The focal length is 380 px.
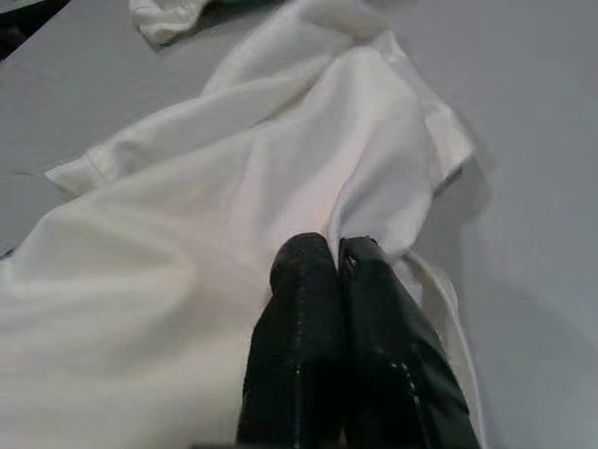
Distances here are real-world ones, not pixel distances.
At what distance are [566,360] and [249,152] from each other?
12.8cm

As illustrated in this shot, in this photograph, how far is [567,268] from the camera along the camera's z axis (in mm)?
136

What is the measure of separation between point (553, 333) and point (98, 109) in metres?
0.401

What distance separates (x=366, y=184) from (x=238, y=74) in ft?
0.412

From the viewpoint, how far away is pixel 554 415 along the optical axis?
0.115 meters

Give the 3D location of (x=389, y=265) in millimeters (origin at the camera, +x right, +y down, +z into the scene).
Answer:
(19, 8, 80)

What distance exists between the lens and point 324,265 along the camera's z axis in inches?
3.12

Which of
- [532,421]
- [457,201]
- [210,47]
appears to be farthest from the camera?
[210,47]

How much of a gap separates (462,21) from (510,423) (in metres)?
0.227

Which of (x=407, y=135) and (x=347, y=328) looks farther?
(x=407, y=135)

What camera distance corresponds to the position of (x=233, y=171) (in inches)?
5.29

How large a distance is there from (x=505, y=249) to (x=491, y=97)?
0.291 feet

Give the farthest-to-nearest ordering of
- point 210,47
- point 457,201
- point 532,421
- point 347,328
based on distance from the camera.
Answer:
point 210,47 > point 457,201 > point 532,421 > point 347,328

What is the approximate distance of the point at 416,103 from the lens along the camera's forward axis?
0.160 meters

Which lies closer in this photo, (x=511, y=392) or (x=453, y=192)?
(x=511, y=392)

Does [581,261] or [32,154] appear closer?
[581,261]

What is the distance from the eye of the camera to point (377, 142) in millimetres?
137

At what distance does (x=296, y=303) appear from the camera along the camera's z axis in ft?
0.218

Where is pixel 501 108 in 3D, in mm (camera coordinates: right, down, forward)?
(100, -60, 185)

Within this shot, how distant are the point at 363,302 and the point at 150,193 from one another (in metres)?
0.091

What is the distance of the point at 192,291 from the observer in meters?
0.105

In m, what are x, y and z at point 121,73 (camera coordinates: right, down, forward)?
(-0.188, -0.164, 0.396)

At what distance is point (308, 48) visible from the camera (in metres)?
0.210
